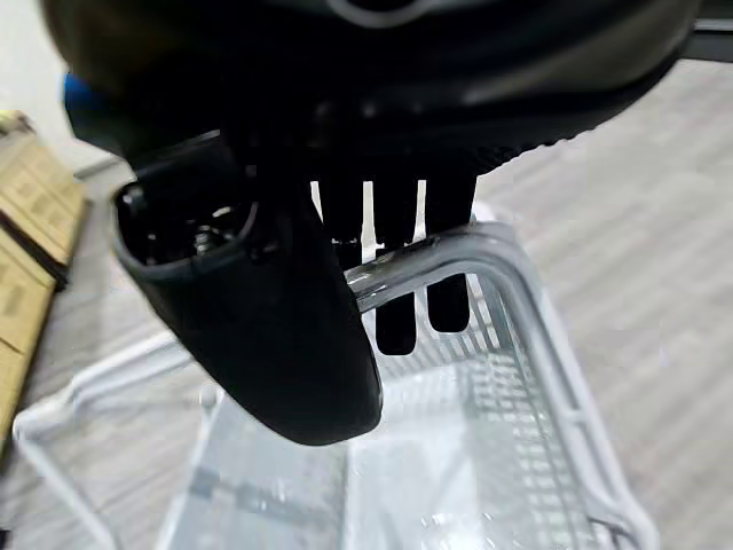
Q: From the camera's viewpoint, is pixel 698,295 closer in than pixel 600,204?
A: Yes
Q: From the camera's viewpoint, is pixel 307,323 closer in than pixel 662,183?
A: Yes
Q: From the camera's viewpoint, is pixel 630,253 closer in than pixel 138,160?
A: No
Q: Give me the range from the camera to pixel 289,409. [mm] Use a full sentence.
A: The camera sees pixel 289,409 at a depth of 78 mm.
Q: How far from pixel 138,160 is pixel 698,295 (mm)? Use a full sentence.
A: Pixel 138,160 lies at a distance from pixel 698,295 of about 912 mm.
